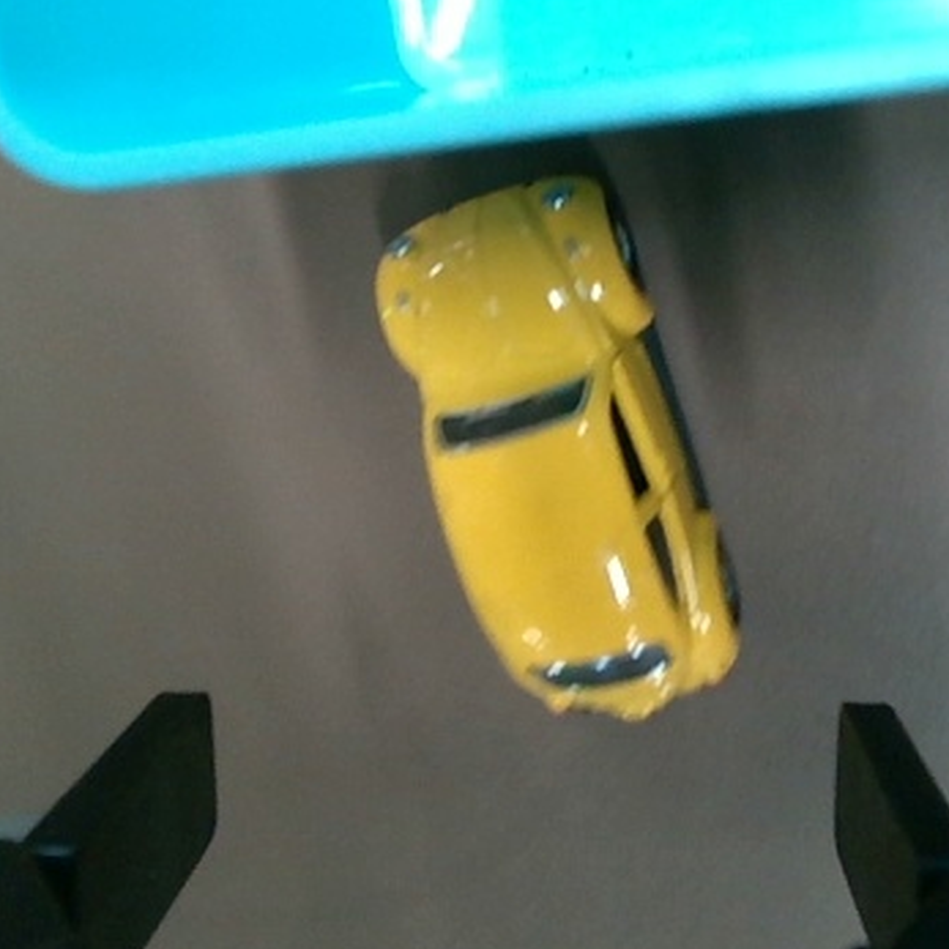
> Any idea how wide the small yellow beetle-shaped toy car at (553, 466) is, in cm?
My estimate is 4.8 cm.
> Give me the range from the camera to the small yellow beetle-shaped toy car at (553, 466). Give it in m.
Roughly 0.187 m.
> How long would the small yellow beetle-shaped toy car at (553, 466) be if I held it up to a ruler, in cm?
I'd say 10.4 cm.
